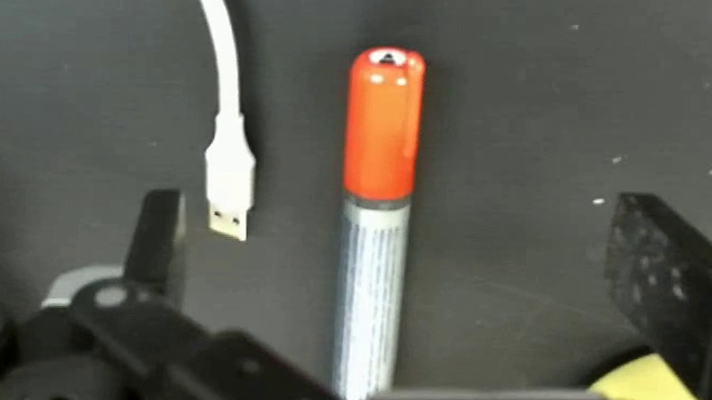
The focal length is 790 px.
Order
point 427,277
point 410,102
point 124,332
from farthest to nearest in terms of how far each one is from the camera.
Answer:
1. point 427,277
2. point 410,102
3. point 124,332

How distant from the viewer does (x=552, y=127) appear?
0.702 feet

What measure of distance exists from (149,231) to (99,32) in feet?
0.30

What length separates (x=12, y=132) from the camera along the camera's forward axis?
0.22 metres

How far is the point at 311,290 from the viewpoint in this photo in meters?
0.25

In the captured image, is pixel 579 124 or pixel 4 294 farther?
pixel 4 294

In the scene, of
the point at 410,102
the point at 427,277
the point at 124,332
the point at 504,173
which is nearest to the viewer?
the point at 124,332

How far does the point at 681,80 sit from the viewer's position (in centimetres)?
20.6

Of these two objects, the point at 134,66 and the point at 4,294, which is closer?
the point at 134,66

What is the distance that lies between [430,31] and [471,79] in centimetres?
1.7

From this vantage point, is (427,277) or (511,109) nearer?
(511,109)

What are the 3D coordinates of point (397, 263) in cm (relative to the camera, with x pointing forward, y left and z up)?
(22.9, -1.1, -1.8)

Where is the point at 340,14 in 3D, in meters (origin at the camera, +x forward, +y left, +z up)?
(0.198, 0.004, 0.047)

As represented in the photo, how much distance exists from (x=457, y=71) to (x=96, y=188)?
0.360 ft

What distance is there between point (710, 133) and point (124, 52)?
152 millimetres

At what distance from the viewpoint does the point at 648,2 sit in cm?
19.5

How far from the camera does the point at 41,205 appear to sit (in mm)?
235

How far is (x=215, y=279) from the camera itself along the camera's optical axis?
0.25 meters

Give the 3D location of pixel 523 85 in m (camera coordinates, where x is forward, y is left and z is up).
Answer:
(0.208, -0.042, 0.029)

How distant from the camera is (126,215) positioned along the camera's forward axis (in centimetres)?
23.5

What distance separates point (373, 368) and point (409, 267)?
0.03 meters

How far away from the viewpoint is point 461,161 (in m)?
0.22
